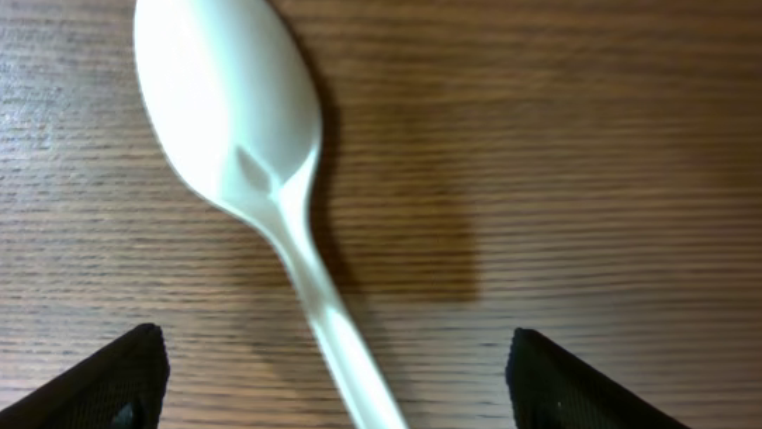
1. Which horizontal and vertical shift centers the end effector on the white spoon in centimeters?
2.3 centimeters left, then 5.0 centimeters up
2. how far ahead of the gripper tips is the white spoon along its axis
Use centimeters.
2.4 centimeters
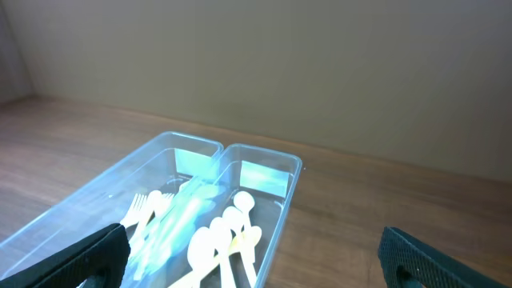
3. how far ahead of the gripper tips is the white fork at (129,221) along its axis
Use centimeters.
25.8 centimeters
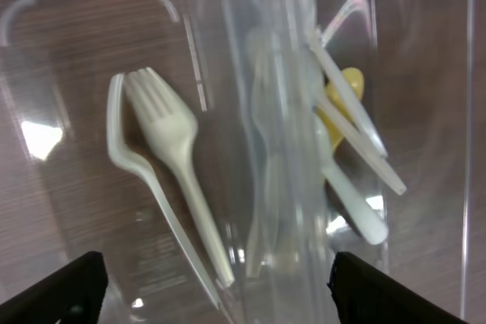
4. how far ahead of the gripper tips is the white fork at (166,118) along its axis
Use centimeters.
10.6 centimeters
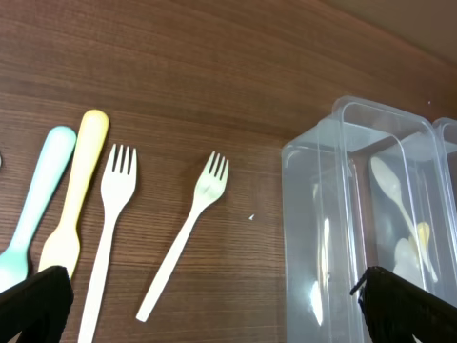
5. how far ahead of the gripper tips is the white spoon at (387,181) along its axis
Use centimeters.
25.9 centimeters
